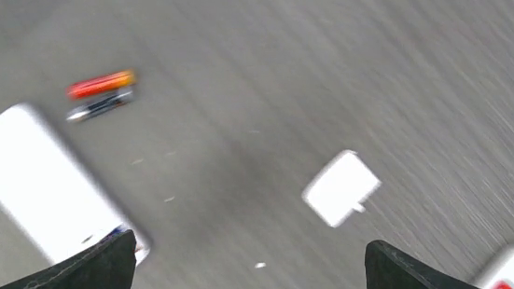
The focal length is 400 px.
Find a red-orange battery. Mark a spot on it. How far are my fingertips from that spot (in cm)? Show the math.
Where the fingertips would meet: at (247, 246), depth ≈ 14.9 cm
Red-orange battery: at (98, 85), depth ≈ 27.5 cm
Ahead = object depth - fingertip depth = 27.5 - 14.9 = 12.6 cm
Right of the fingertips ≈ -10.5 cm
Down from the fingertips ≈ -9.6 cm
Distance = √(ahead² + right² + down²) = √(12.6² + (-10.5)² + (-9.6)²) = 19.0 cm
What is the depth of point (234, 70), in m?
0.290
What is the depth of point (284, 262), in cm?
29.4
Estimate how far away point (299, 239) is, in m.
0.295
